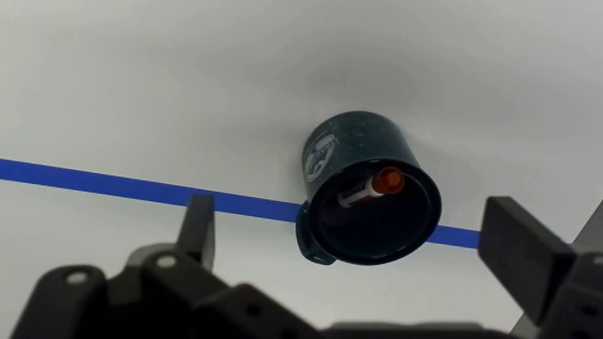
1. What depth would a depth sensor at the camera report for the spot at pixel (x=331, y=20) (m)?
0.400 m.
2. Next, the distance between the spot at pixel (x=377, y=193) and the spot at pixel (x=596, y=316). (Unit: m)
0.288 m.
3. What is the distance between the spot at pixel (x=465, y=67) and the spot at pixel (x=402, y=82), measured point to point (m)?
0.053 m.
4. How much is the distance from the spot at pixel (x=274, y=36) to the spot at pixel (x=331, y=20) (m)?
0.047 m.
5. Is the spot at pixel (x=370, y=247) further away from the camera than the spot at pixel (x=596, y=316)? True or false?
True.
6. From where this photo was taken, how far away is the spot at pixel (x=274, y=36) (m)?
0.402 m.
